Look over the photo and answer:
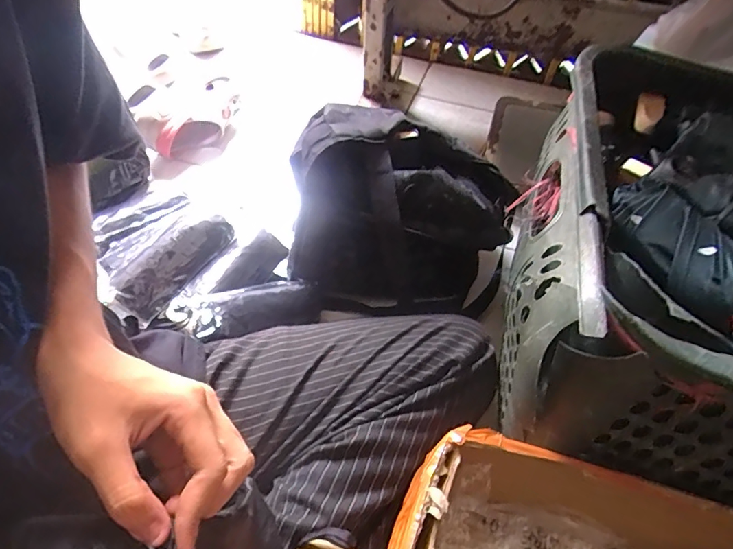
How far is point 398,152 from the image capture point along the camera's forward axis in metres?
0.545

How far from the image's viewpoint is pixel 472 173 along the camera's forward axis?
0.589 meters

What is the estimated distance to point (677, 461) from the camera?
35.0cm

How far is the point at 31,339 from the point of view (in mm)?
254

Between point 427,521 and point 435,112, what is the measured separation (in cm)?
83.2

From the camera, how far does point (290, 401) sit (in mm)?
445

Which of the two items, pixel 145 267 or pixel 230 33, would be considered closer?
pixel 145 267

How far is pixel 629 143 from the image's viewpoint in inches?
17.70

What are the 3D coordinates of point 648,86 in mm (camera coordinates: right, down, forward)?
(301, -202, 497)

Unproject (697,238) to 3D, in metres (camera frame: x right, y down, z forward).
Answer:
(0.213, -0.023, 0.299)

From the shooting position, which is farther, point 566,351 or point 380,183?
point 380,183

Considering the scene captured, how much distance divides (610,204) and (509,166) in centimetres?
49.2

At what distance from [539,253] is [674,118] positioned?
0.239 meters

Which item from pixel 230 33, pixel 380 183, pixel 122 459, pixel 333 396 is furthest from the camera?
pixel 230 33

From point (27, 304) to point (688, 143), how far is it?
45.2 cm

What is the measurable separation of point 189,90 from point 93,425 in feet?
5.569

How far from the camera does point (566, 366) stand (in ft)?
1.159

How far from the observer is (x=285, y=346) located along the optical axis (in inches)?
18.86

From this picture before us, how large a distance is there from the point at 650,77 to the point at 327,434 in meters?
0.488

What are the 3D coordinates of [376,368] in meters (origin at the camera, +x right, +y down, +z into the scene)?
(0.010, 0.094, 0.460)

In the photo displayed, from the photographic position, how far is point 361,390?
1.471 feet

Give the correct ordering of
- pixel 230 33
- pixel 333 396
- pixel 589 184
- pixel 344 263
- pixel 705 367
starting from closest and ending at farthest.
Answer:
pixel 705 367
pixel 589 184
pixel 333 396
pixel 344 263
pixel 230 33
